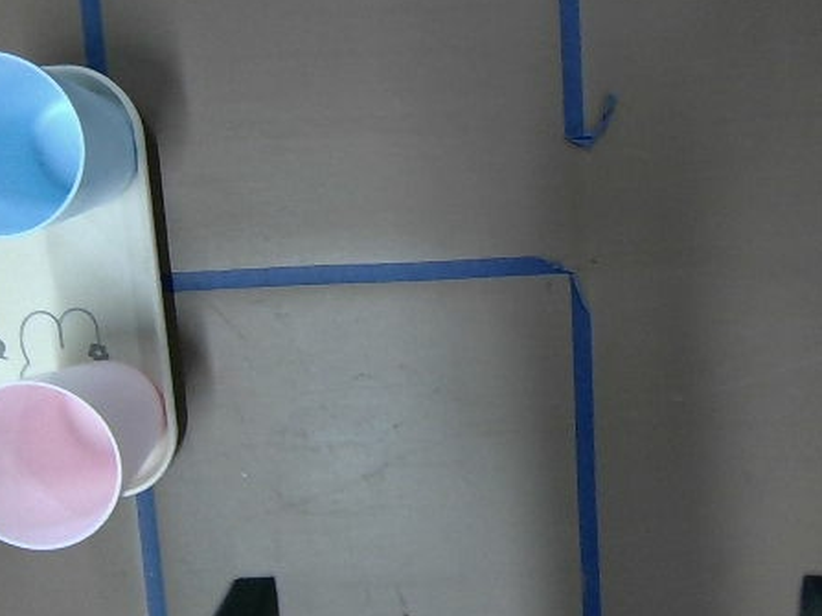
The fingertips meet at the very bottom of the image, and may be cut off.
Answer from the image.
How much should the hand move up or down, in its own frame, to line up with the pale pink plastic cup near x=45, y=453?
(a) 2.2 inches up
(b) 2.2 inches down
b
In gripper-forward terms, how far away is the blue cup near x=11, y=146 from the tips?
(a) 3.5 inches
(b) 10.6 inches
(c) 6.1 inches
b
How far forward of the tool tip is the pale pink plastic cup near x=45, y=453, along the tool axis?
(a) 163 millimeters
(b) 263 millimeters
b
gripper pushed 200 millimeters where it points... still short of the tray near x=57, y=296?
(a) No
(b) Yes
b
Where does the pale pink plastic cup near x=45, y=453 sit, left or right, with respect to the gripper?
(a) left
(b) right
a
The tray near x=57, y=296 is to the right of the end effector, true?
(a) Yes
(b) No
b
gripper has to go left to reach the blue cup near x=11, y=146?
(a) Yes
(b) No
a
